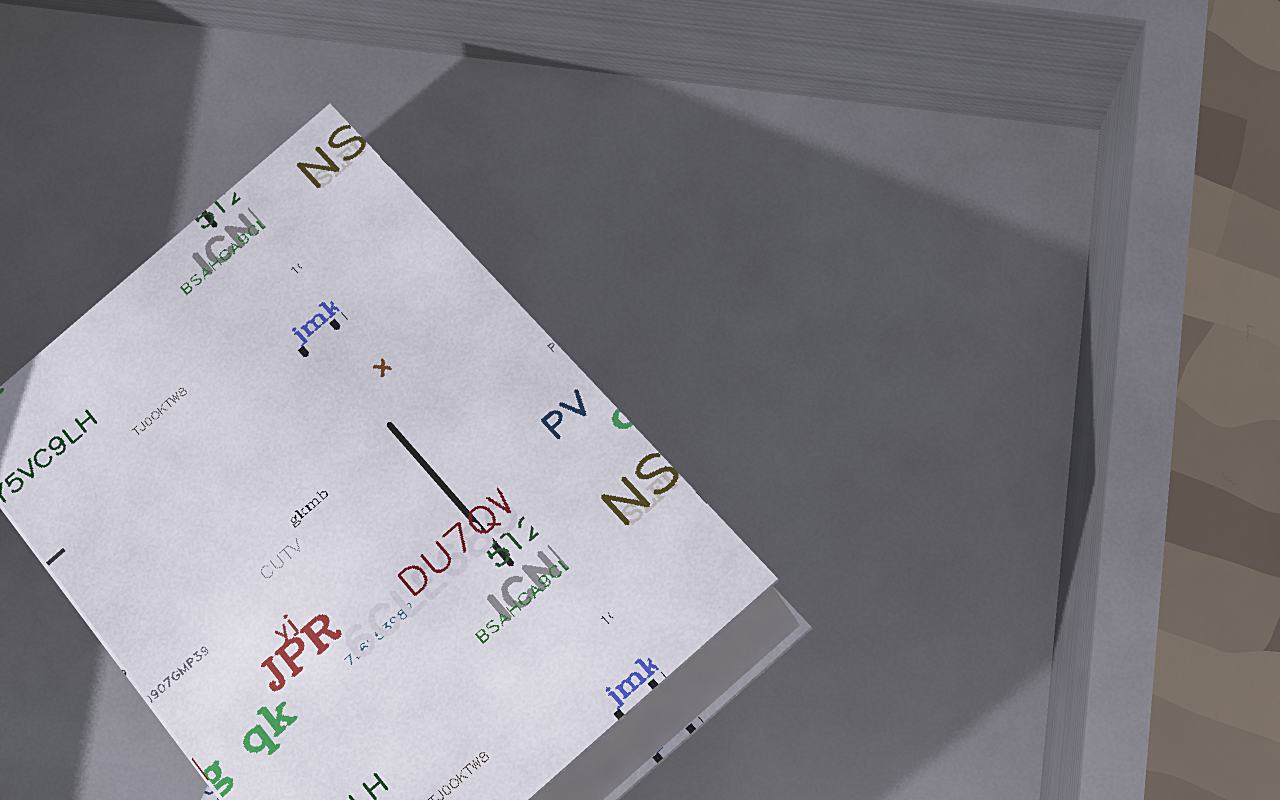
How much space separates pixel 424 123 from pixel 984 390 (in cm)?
15.1

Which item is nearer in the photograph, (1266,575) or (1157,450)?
(1157,450)

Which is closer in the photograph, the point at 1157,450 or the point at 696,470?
the point at 1157,450

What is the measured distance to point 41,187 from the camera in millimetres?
743

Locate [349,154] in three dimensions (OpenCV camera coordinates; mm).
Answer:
(-67, -56, 701)

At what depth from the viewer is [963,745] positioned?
2.325 feet

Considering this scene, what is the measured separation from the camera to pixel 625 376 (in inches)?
28.79

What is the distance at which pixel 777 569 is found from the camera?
0.72m

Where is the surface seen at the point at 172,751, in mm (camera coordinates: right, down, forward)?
(-109, 82, 708)

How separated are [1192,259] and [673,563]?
0.602 ft

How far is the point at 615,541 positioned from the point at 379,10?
0.540 feet

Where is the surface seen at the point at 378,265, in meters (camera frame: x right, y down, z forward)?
(-0.059, -0.030, 0.684)

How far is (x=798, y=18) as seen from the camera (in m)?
0.70

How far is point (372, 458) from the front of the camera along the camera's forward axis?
0.66 m

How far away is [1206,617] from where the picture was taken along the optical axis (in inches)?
28.32

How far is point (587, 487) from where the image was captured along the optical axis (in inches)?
25.30

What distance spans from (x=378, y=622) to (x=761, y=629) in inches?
3.19

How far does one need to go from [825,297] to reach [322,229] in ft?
0.41

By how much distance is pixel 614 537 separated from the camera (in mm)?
635

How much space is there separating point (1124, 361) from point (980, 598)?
85 millimetres

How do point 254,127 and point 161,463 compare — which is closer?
point 161,463
